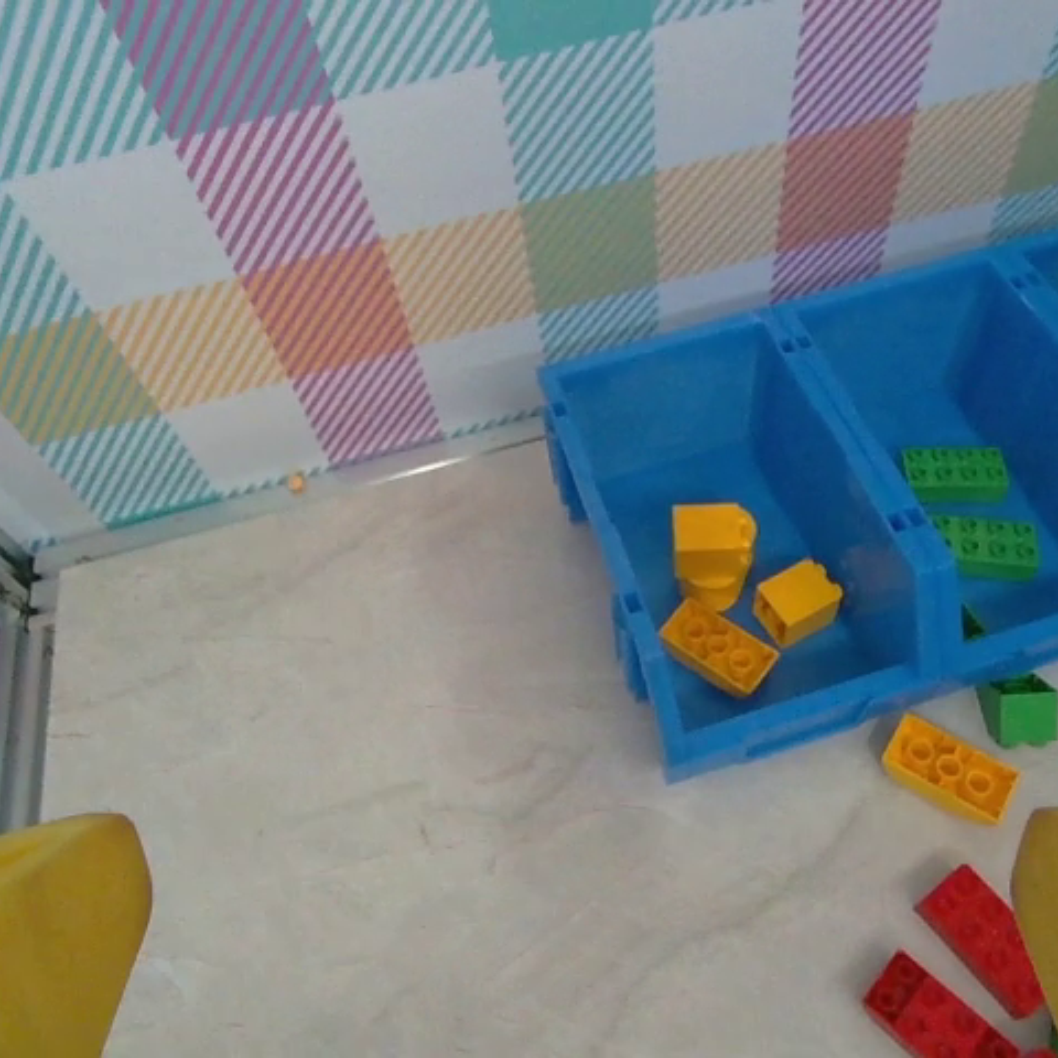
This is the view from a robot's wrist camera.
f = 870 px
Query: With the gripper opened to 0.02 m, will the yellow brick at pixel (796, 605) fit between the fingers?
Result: no
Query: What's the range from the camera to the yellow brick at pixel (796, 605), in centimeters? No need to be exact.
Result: 50 cm
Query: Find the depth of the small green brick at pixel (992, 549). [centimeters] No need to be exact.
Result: 53 cm
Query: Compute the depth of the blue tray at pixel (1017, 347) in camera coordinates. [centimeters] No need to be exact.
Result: 53 cm
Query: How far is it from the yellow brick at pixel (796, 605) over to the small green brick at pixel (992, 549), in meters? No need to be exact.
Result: 0.13 m
